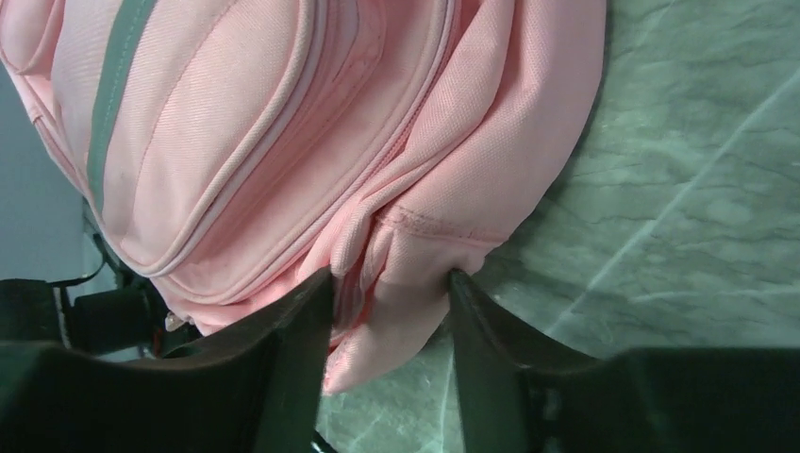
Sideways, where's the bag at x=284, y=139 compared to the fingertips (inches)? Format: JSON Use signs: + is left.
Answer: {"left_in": 1.4}
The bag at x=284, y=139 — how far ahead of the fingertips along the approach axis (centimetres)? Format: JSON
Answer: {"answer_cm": 2.8}
